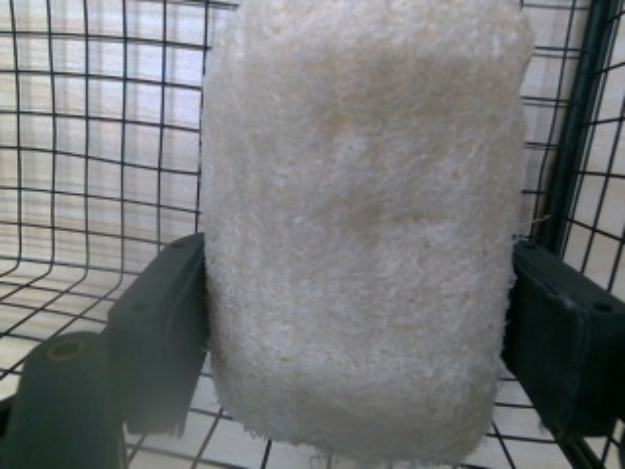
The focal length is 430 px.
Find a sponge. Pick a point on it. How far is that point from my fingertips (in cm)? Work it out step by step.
Where the fingertips would meet: pixel (343, 258), depth: about 11.2 cm
Sponge: pixel (364, 165), depth: about 5.8 cm
Ahead = object depth - fingertip depth = 5.8 - 11.2 = -5.4 cm
Right of the fingertips: about -0.1 cm
Down from the fingertips: about -1.6 cm
Total distance = sqrt(ahead^2 + right^2 + down^2) = sqrt((-5.4)^2 + (-0.1)^2 + (-1.6)^2) = 5.6 cm
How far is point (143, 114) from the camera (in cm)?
13.6
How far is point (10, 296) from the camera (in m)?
0.16
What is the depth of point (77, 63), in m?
0.14
